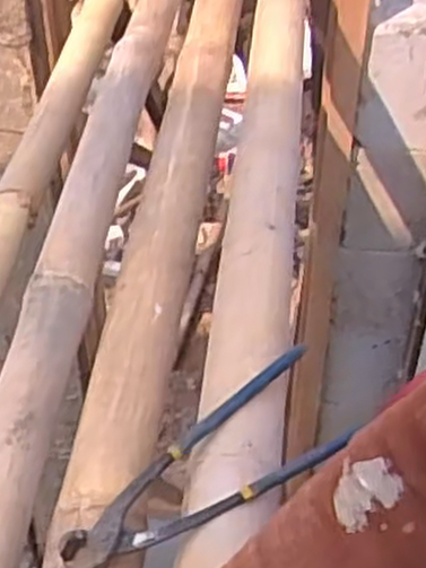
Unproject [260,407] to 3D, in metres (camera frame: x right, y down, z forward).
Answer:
(0.033, 0.085, 0.626)

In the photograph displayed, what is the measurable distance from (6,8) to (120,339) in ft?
2.375

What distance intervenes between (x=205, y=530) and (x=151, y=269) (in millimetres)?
282

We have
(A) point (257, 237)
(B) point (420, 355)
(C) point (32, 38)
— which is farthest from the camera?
(B) point (420, 355)

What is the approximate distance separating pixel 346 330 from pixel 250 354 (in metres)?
1.065

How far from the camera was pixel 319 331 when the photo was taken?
5.569 ft

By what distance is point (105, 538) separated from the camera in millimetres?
557

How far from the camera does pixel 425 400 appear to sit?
37.8cm

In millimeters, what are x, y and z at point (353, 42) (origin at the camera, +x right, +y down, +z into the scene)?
(201, -347, 1312)

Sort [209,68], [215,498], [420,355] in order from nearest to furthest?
[215,498]
[209,68]
[420,355]

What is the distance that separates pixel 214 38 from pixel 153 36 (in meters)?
0.087

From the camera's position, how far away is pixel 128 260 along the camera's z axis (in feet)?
2.580

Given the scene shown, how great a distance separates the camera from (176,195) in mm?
854

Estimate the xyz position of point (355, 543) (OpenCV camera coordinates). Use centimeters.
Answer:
(6.0, 11.0, 38.3)

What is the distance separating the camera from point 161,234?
2.661ft

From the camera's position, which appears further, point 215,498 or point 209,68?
point 209,68

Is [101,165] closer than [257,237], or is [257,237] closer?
[257,237]

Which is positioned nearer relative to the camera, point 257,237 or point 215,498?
point 215,498

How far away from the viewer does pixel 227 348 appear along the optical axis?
664mm

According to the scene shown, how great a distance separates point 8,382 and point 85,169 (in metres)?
0.273

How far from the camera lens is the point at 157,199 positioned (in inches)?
33.35

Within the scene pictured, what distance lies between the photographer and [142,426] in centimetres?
65.2

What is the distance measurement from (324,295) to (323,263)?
75mm
